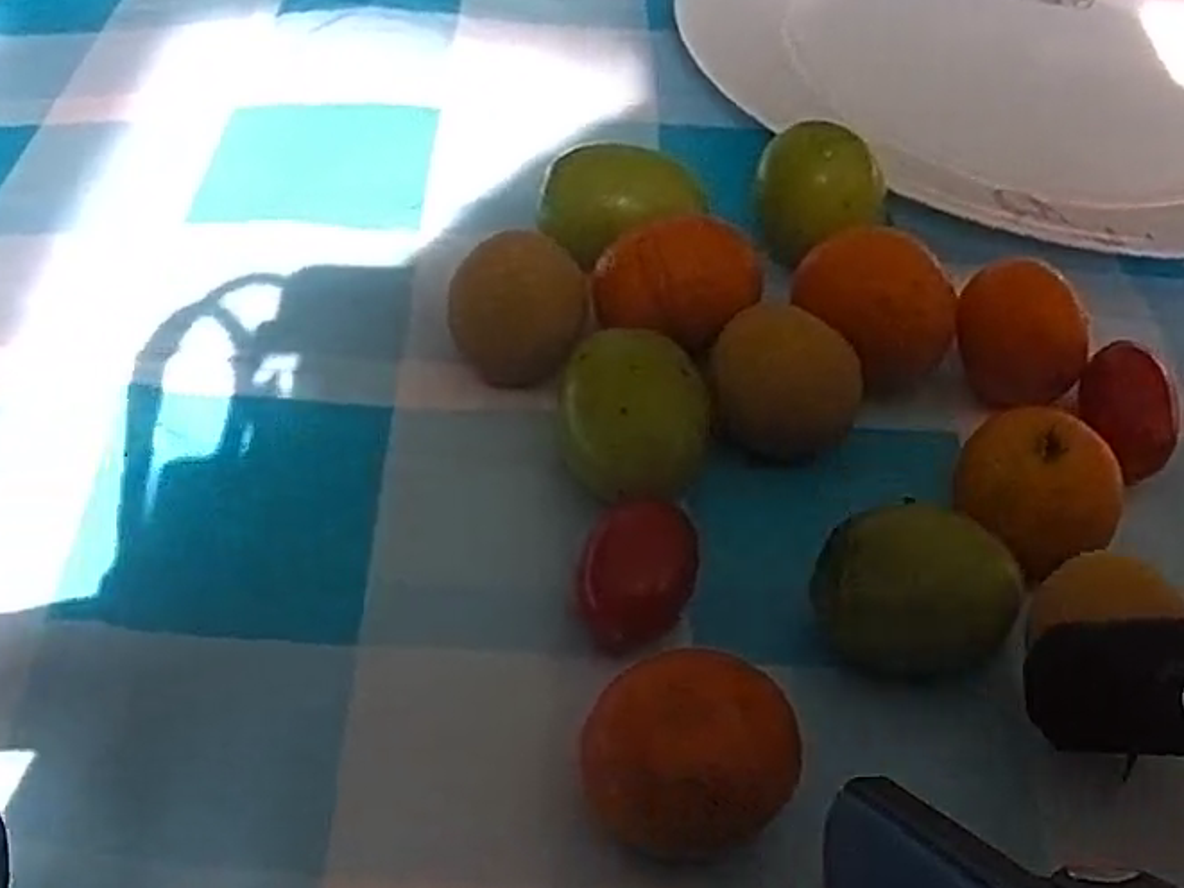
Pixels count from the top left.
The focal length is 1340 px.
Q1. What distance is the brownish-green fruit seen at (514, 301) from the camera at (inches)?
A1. Approximately 9.9 in.

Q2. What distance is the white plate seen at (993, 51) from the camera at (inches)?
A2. Approximately 13.8 in.

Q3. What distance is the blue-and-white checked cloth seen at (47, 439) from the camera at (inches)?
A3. Approximately 10.2 in.

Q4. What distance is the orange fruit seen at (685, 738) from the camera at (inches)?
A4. Approximately 7.1 in.

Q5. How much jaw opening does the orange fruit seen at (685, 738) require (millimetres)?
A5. 32 mm wide.

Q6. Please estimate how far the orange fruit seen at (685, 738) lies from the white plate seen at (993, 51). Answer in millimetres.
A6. That's roughly 267 mm.

